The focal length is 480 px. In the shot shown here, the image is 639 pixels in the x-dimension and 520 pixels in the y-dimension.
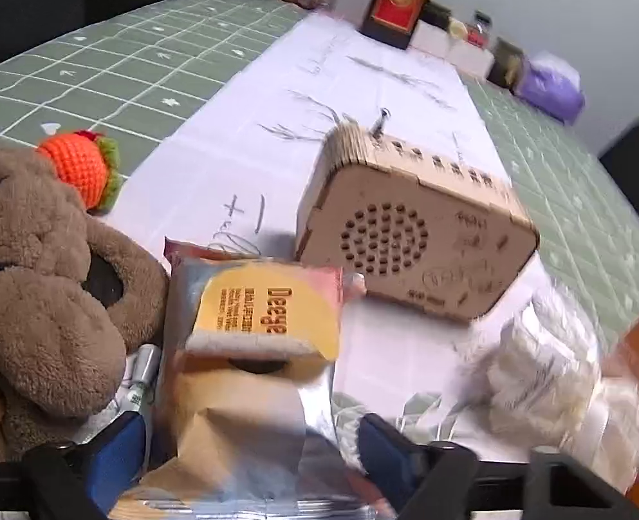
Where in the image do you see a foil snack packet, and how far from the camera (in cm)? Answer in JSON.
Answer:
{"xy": [252, 395], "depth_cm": 12.4}

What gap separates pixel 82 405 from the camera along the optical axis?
11.4cm

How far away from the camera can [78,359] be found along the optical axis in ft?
0.38

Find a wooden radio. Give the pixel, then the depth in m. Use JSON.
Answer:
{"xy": [413, 227], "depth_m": 0.221}

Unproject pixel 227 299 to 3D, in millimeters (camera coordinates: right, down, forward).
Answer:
(-27, 11, 138)

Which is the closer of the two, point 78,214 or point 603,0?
point 78,214

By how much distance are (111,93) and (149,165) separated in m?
0.11

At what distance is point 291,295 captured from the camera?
0.14 m

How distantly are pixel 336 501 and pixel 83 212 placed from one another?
0.14 m

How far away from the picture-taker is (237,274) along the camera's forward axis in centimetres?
14.3

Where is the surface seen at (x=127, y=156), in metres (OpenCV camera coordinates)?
(-0.115, -0.065, 0.273)

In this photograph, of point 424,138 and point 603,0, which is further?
point 603,0

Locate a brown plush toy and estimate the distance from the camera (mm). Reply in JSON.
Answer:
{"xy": [8, 292], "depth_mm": 113}

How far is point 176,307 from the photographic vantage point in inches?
5.61

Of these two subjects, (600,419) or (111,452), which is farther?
(600,419)

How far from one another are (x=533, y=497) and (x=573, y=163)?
2.436 feet

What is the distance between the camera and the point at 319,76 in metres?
0.51

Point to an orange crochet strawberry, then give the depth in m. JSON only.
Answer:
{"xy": [82, 166], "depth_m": 0.201}

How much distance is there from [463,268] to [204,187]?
152 millimetres

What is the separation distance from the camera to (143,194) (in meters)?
0.25

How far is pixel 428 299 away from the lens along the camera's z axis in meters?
0.25
